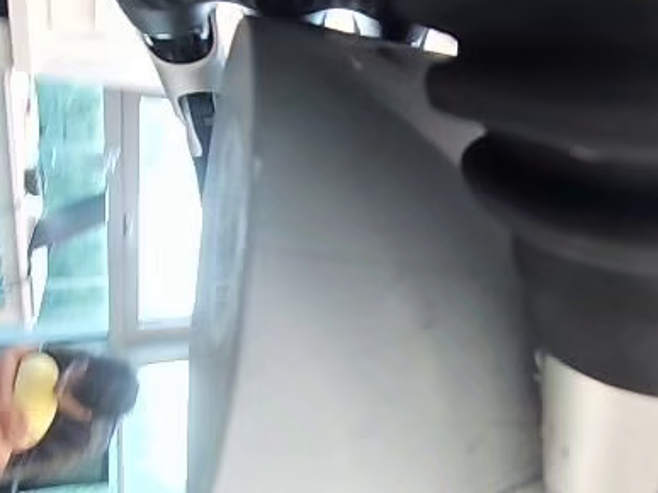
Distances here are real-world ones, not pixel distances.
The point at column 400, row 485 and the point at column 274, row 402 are 2 cm apart.
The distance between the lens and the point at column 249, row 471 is 7 cm.
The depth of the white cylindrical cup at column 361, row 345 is 7 cm.
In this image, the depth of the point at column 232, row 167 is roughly 9 cm.
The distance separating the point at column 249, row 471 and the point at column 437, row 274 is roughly 4 cm.
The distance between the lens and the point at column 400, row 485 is 8 cm.
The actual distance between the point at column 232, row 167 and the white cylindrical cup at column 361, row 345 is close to 4 cm.
